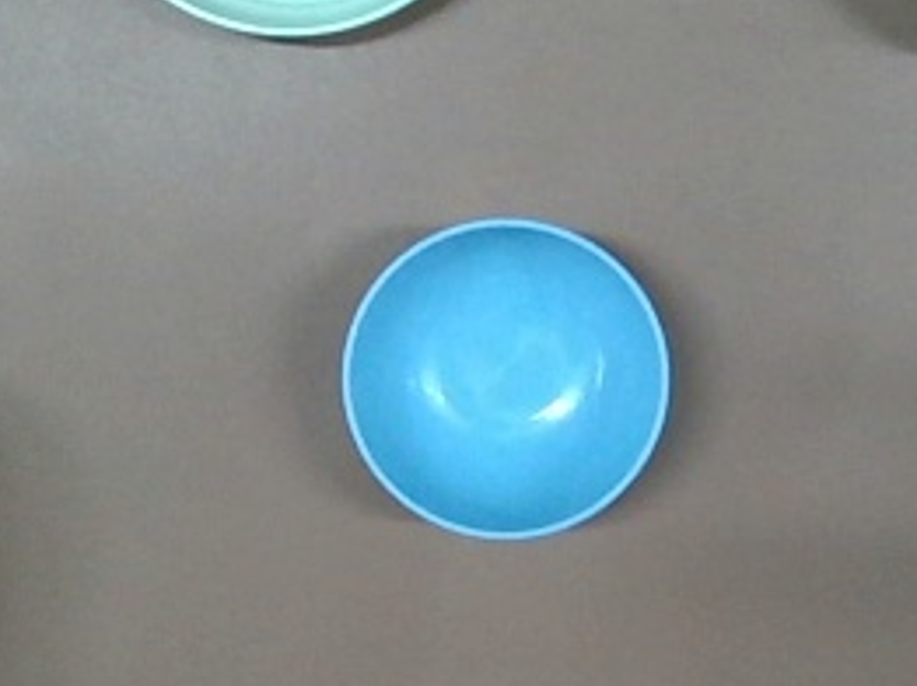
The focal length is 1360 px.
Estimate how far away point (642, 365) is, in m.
0.578
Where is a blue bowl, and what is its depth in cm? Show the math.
Location: (502, 351)
Edges: (344, 379), (666, 379)
Size in pixels = 666 − 344 = 322 px
True size ≈ 13.7 cm
Distance = focal length × true size ÷ size in pixels = 1360 × 13.7 ÷ 322 = 57.9 cm
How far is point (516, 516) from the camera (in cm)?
58.7
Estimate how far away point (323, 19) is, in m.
0.581
